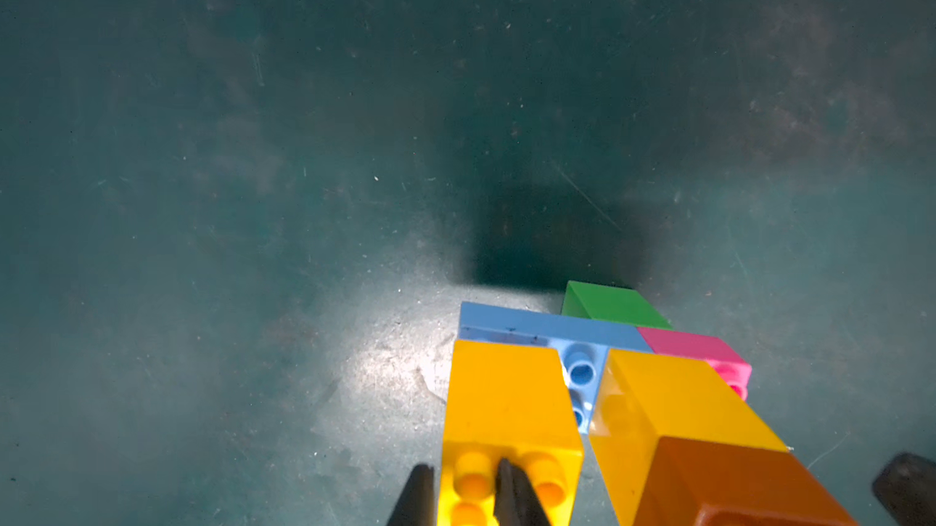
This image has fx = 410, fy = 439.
> Along the line the hand is pointing, how far ahead of the fingertips does the yellow brick seen at (505, 392) lie?
A: 0.04 m
B: 0.02 m
B
> Is the robot's tool lined up with the yellow brick seen at (505, 392), allowing 0.03 m of error?
A: Yes
B: No
A
